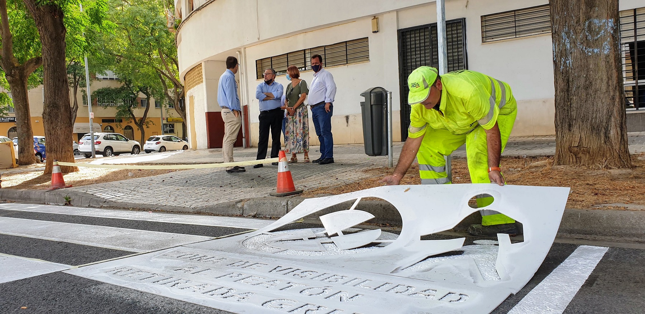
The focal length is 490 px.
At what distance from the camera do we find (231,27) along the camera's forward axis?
18656 millimetres

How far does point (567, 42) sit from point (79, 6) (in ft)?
60.1

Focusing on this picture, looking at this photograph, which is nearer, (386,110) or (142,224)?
(142,224)

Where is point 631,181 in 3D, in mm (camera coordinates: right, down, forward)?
(3346, 260, 5328)

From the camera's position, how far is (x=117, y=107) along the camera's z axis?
46.9m

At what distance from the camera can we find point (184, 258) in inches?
153

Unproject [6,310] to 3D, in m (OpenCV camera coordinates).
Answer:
(-1.83, 0.89, 2.85)

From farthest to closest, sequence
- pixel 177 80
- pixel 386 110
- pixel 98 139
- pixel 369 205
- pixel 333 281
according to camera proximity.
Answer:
pixel 177 80, pixel 98 139, pixel 386 110, pixel 369 205, pixel 333 281

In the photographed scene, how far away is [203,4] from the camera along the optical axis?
1991 centimetres

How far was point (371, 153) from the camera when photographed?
24.1 feet

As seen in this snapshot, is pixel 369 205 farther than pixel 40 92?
No

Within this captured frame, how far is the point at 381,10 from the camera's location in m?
14.4

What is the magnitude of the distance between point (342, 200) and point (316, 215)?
143 centimetres

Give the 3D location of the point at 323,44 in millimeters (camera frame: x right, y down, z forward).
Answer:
(18, -3710, 16250)

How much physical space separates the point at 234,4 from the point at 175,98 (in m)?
20.2

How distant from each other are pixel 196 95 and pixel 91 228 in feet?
58.0

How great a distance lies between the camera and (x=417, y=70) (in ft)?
12.3

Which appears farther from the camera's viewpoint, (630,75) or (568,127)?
(630,75)

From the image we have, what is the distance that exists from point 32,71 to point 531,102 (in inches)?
720

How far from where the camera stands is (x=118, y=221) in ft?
20.3

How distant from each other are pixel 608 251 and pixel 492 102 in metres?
1.36

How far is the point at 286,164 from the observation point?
6543 mm

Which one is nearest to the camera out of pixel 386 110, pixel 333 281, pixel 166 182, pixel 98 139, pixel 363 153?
pixel 333 281
